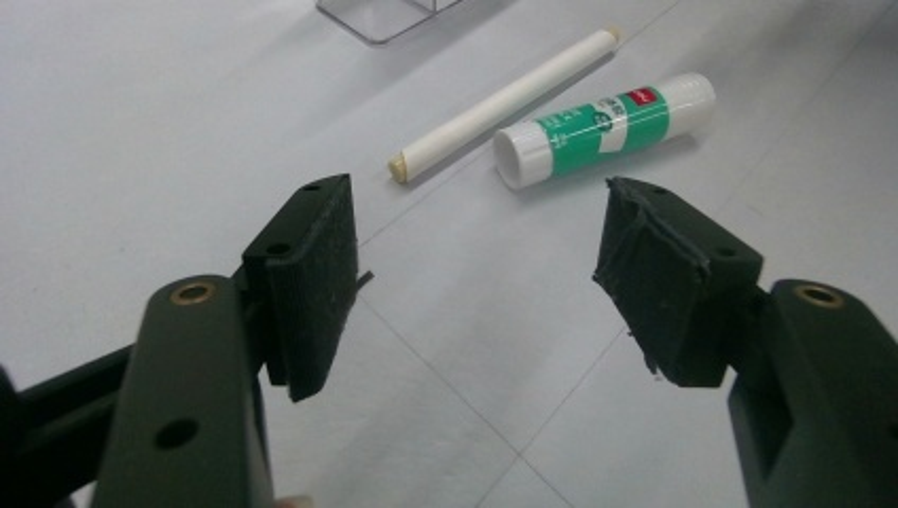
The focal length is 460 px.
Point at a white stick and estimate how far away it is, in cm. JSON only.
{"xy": [454, 134], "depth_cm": 19.8}
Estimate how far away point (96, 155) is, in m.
0.199
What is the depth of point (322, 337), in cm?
8.8
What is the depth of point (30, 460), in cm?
6.0
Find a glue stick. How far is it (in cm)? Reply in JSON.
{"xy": [547, 147], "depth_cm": 17.8}
